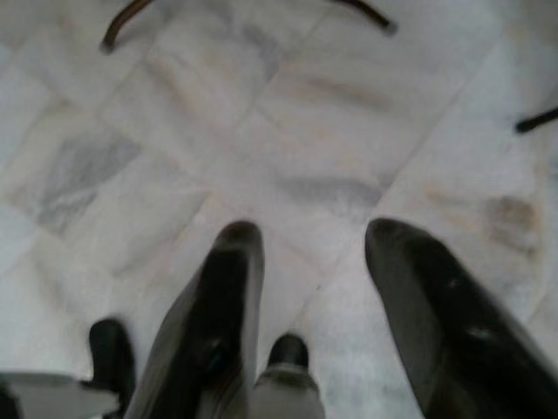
Question: What depth does the camera see the spot at pixel (291,209) at? Roughly is fine.
Answer: 68 cm

Question: How far is the spot at pixel (305,143) from me, looking through this camera? Roughly is fine.
Answer: 71 cm

Question: Nearer to camera: the spot at pixel (333,45), or the spot at pixel (376,386)?
Answer: the spot at pixel (376,386)

